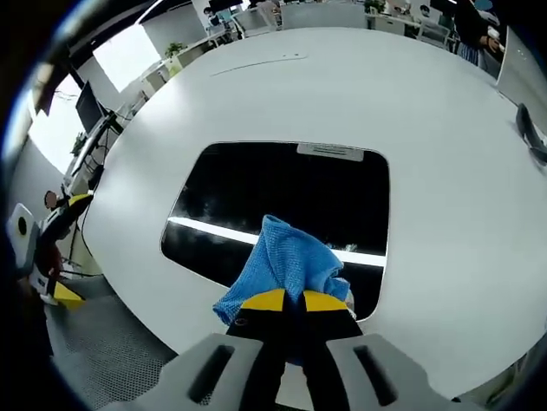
1. How far does the camera sit from the point at [155, 327]?
Maybe 145 millimetres.
2. How far away from the viewer does the point at [318, 107] sit?
223 millimetres from the camera.
3. Is the separation between the point at [420, 238] and the camera under 300 millimetres?
Yes
4. Is the point at [346, 294] nearer the camera than the point at [293, 99], or is it the reverse?
The point at [346, 294] is in front.
5. Estimate the distance between the camera and the point at [190, 146].
Depth: 261 millimetres.
6. Compute the depth of the point at [254, 260] in camera coordinates.
Approximately 117 millimetres.
